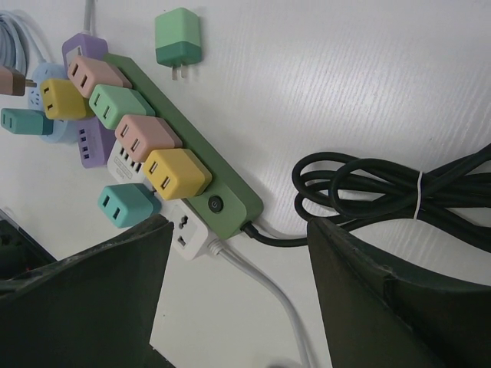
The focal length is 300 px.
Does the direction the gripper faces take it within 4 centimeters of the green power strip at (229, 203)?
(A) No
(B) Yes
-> A
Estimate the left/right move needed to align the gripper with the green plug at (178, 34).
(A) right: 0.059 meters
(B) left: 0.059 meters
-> B
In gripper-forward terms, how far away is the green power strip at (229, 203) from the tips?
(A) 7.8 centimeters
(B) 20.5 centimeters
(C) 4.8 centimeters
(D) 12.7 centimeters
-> A
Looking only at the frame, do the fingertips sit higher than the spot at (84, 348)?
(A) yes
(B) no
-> A
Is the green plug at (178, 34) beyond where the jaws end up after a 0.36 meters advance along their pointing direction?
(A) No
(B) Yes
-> A
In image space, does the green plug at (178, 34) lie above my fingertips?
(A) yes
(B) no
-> A
